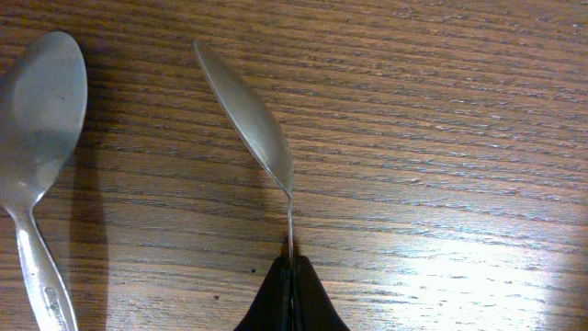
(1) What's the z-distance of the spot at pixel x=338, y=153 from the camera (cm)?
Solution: 8.9 cm
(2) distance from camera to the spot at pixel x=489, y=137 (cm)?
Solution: 8.9 cm
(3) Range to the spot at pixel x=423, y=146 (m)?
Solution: 0.089 m
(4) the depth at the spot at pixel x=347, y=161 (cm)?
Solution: 9.0 cm
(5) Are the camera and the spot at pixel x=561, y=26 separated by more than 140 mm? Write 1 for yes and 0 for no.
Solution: 0
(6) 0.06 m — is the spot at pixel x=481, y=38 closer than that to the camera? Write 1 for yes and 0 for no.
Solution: 0
